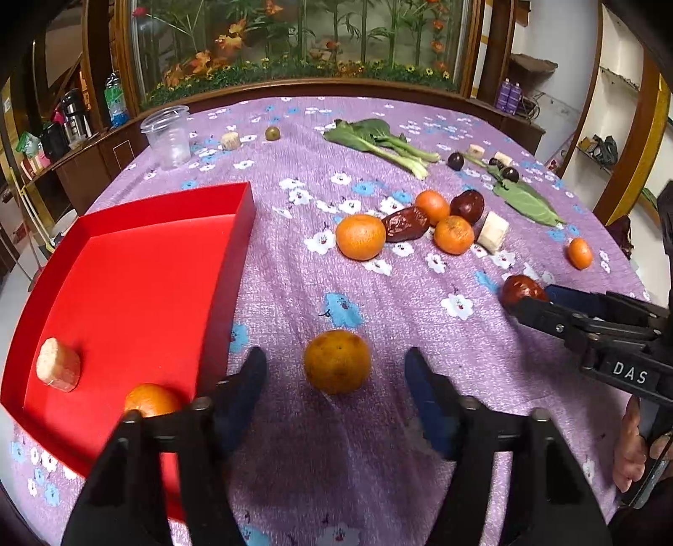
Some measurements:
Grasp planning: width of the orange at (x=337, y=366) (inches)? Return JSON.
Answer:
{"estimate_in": 1.3}
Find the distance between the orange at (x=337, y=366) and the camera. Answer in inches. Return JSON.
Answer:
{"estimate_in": 4.5}
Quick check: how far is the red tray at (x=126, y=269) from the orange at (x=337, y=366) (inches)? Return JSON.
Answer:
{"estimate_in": 8.0}
